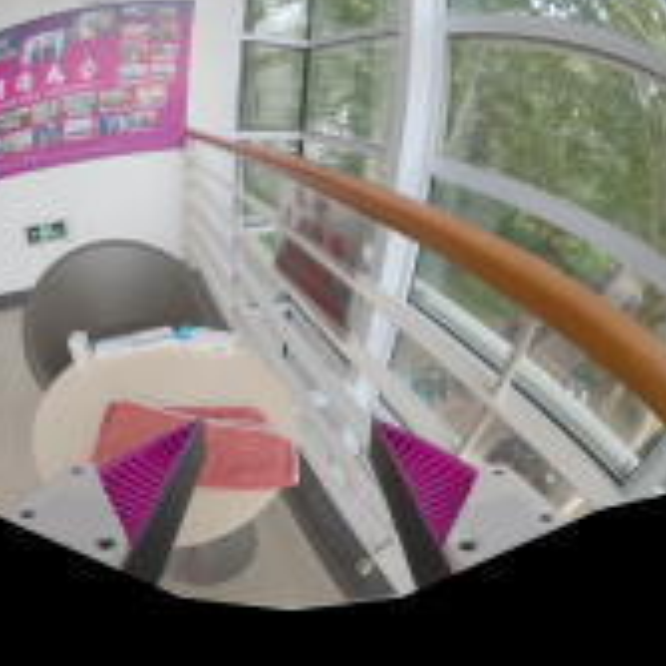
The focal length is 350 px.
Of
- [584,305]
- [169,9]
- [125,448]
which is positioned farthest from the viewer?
[169,9]

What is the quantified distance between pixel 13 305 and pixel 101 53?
2030 mm

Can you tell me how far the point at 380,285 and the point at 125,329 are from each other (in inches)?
50.80

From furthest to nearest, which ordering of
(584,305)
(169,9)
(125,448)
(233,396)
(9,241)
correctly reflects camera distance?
1. (9,241)
2. (169,9)
3. (233,396)
4. (125,448)
5. (584,305)

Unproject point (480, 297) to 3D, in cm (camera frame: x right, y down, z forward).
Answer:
(77.1, -16.7, 169.6)

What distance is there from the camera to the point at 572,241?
1.111 metres

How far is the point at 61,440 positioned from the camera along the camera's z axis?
0.530 meters

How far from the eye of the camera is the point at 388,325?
6.996 feet

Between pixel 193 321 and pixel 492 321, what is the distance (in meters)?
1.425

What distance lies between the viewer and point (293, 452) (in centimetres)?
64.4

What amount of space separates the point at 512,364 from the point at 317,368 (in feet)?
2.048

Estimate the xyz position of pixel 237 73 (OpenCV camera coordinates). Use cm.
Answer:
(-63.2, -182.2, 189.8)

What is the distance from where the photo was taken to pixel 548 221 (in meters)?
1.149

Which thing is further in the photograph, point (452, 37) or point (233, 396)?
point (452, 37)

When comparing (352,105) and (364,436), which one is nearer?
(364,436)

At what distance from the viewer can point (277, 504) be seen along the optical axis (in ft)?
4.375

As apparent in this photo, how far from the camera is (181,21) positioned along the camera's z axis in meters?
1.456

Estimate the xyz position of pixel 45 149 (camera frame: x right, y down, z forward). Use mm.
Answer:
(-1901, -1186, 1475)

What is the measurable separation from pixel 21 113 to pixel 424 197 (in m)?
2.651

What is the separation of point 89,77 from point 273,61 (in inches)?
55.99

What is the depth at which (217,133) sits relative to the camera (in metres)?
2.127

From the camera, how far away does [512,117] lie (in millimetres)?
1123

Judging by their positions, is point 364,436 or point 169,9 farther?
point 169,9
